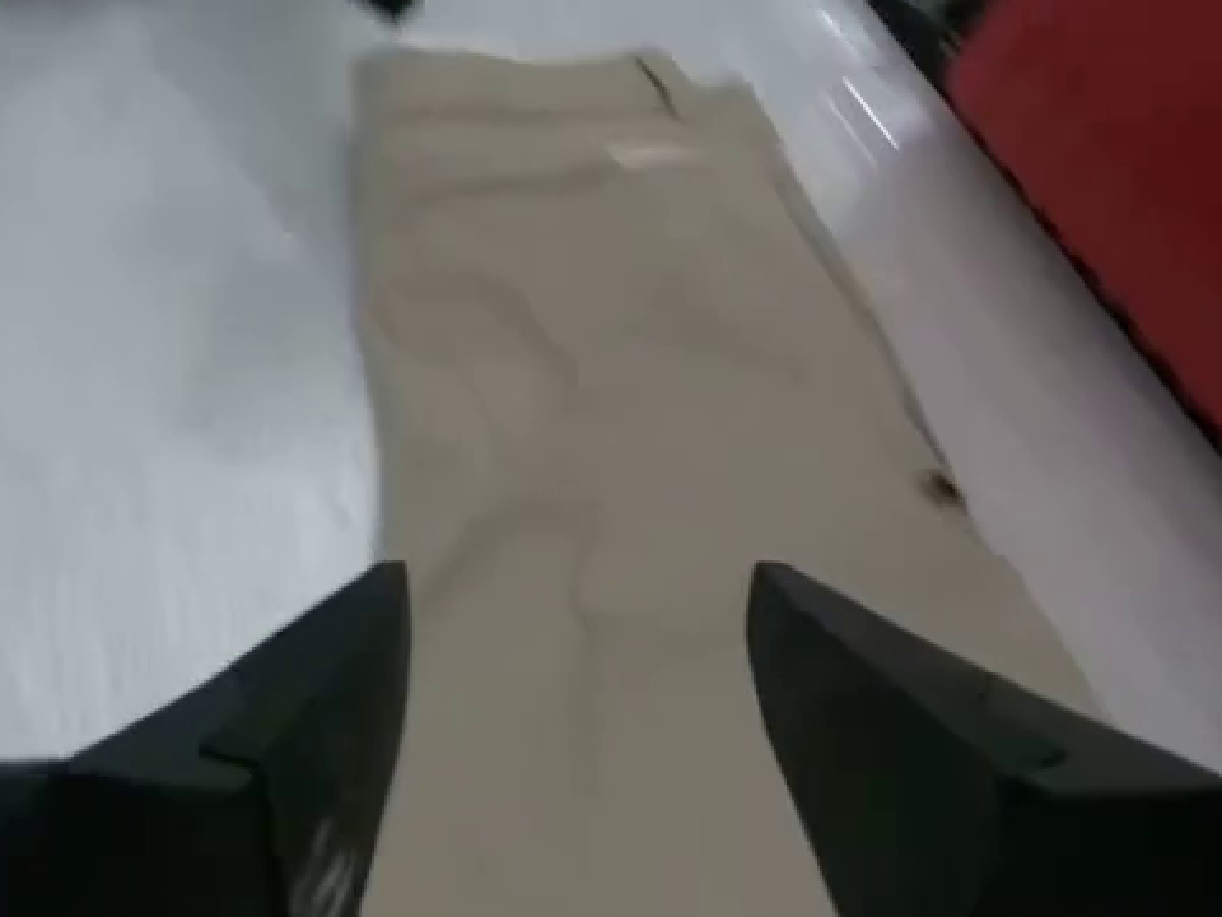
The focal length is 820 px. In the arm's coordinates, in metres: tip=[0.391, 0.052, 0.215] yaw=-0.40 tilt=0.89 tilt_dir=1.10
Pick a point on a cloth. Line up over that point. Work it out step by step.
Cloth: pixel (653, 434)
Going straight down, the gripper lands at: (487, 807)
Gap right in the picture ≈ 0.073 m
Gap up in the picture ≈ 0.158 m
Picture right, in the arm's axes = (cos(yaw), sin(yaw)) = (cos(-0.40), sin(-0.40)) = (0.921, -0.389)
Picture up, in the arm's axes = (-sin(yaw), cos(yaw)) = (0.389, 0.921)
Move = gap right × picture right + gap up × picture up = 0.073 × (0.921, -0.389) + 0.158 × (0.389, 0.921) = (0.129, 0.117) m
New position = tip + move = (0.391, 0.052) + (0.129, 0.117) = (0.520, 0.169) m
Length of the move = √(0.129² + 0.117²) = 0.174 m
Lined up before the move (within 0.02 m)? 0.174 ≥ 0.02, so no
